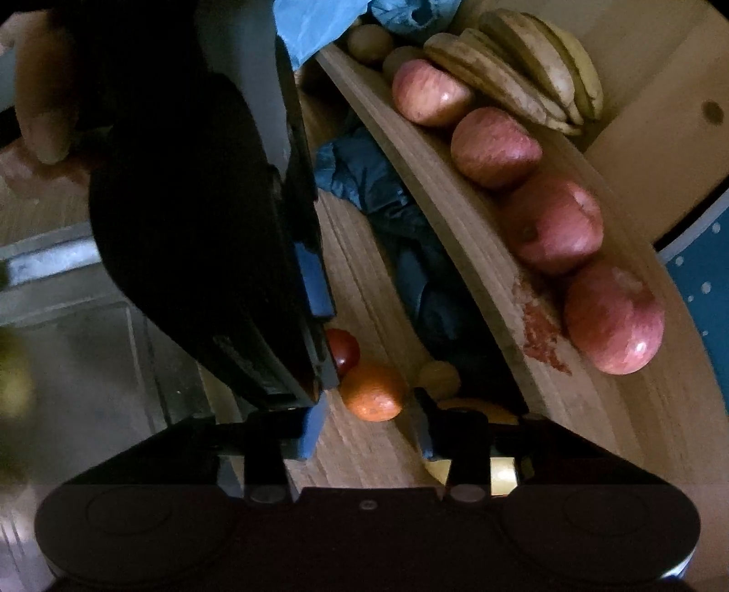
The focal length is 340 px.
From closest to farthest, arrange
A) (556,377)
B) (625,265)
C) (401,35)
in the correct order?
1. (556,377)
2. (625,265)
3. (401,35)

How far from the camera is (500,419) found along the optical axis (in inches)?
5.95

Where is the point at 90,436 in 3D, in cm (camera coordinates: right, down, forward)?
(-12.9, 5.8, 11.1)

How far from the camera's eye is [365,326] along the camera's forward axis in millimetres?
208

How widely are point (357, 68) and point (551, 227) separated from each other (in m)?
0.26

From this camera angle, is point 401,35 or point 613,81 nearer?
point 613,81

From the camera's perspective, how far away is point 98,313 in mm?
140

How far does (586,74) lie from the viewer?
6.31 inches

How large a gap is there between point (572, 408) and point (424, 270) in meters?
0.12

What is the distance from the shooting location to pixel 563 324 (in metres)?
0.18

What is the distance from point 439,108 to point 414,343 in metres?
0.17

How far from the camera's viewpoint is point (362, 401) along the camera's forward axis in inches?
6.37

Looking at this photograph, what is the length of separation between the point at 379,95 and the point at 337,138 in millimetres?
56

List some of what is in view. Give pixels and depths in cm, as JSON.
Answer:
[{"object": "tomato", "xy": [344, 348], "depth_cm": 17.4}, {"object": "tangerine", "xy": [373, 391], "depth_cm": 16.1}]

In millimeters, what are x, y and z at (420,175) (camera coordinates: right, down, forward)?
(33, -88, 204)

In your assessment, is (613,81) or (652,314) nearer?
(652,314)

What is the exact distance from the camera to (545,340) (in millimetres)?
169

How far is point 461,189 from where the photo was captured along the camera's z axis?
0.706 ft
